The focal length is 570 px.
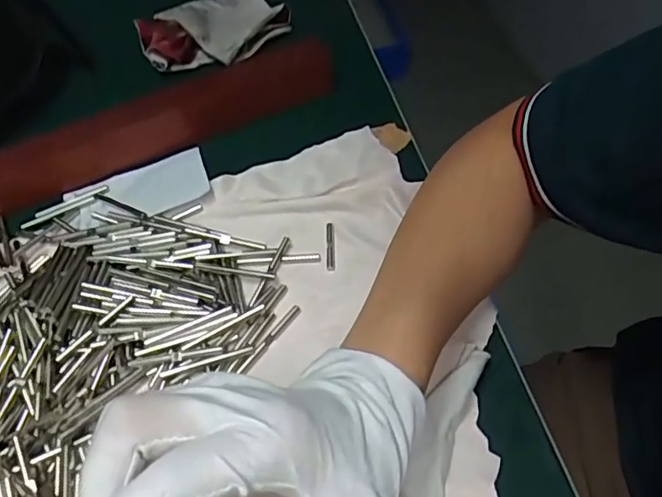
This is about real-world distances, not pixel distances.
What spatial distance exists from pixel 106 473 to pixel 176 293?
0.573ft

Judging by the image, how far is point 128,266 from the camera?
0.35 meters

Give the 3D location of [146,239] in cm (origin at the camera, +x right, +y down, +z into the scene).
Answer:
(-12.0, -0.6, 36.7)

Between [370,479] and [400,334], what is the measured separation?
76mm

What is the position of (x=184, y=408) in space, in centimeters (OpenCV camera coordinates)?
(-4.9, 5.3, 18.8)

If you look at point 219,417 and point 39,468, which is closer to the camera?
point 219,417

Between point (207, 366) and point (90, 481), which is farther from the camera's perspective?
point (207, 366)

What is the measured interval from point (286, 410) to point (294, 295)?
0.517 feet

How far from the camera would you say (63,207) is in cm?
40.5

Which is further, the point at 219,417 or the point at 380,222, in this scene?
the point at 380,222

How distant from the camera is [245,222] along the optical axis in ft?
1.24

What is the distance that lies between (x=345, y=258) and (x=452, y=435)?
12.6 cm

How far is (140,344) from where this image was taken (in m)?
0.33

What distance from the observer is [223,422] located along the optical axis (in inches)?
7.30

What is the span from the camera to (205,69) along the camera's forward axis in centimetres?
46.4

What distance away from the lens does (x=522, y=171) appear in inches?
12.16

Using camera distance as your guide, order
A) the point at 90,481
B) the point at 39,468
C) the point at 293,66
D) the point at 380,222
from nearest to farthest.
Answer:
the point at 90,481
the point at 39,468
the point at 380,222
the point at 293,66

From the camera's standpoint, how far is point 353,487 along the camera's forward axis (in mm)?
196

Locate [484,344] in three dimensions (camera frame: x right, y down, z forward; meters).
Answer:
(0.086, 0.054, 0.317)

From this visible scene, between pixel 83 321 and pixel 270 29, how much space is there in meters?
0.29

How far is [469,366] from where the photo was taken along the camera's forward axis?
0.981 ft

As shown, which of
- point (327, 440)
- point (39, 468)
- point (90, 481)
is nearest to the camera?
point (90, 481)

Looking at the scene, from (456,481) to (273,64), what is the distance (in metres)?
0.33
